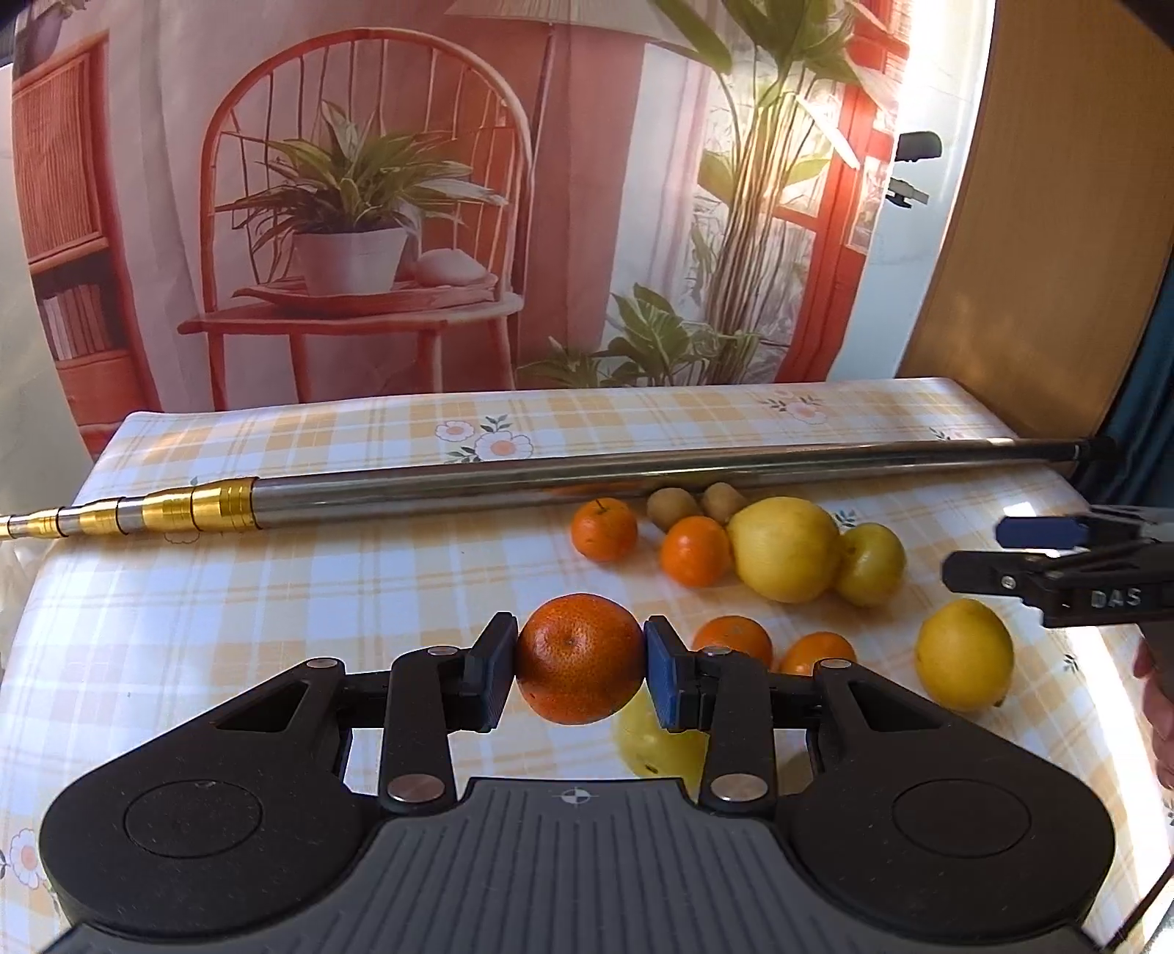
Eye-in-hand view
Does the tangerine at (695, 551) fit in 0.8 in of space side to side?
no
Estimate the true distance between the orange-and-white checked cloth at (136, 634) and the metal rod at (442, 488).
approximately 7.5 in
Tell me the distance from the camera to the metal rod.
approximately 11.5 in
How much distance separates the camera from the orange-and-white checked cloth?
approximately 8.2 in
